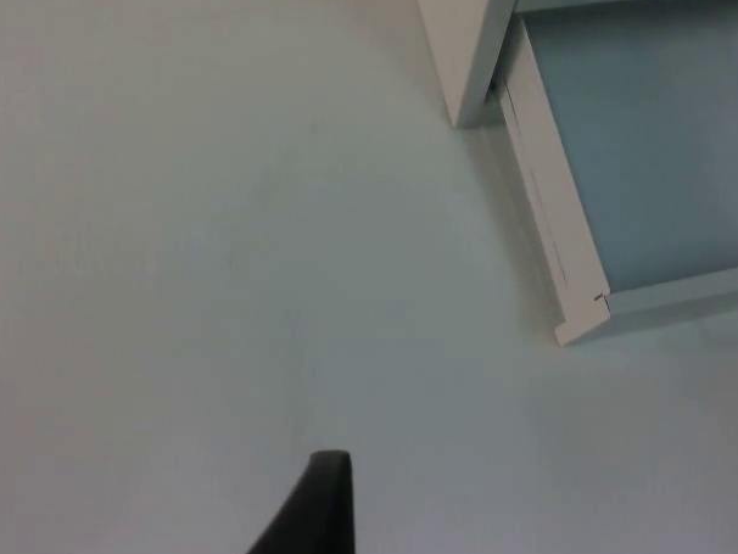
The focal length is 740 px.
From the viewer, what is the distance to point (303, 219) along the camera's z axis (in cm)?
45.2

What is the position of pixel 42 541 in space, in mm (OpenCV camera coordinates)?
(-162, 131, 371)

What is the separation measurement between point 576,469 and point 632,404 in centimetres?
5.1

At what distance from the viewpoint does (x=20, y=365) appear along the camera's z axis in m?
0.41

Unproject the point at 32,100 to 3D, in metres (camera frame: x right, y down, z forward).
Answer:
(-0.210, -0.110, 0.474)

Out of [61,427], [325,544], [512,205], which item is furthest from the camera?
[512,205]

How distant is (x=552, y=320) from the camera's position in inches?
17.14

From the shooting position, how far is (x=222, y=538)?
0.38 m

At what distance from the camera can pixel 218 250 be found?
0.44m

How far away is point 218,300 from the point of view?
16.85 inches

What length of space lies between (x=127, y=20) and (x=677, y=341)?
40.4 centimetres

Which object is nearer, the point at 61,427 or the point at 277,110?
the point at 61,427

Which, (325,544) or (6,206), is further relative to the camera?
(6,206)

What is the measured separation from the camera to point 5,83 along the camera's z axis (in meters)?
0.48

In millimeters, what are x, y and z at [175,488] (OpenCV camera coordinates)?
(-99, 109, 385)

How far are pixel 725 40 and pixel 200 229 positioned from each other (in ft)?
1.16

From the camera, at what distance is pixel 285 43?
50.5 cm

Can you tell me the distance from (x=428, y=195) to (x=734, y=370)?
8.07 inches

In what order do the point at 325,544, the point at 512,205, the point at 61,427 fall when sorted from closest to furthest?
the point at 325,544, the point at 61,427, the point at 512,205

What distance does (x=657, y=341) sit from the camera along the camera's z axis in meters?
0.43

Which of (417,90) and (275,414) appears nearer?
(275,414)

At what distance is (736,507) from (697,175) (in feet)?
0.66

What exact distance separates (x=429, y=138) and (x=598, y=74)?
0.11m
